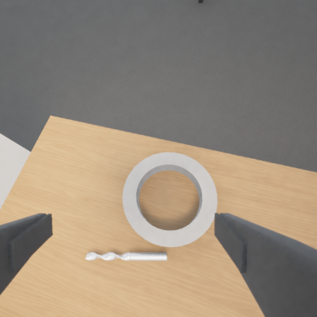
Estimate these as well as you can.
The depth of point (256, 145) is 1.095m.
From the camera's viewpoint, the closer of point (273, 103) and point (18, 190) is point (18, 190).
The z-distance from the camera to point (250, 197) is 0.248m.
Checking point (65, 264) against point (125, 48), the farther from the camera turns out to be point (125, 48).
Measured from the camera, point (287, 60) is 1.295m away.
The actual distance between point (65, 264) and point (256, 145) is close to 1.093m.
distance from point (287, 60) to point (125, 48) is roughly 1.082m
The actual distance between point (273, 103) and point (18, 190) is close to 1.313m.
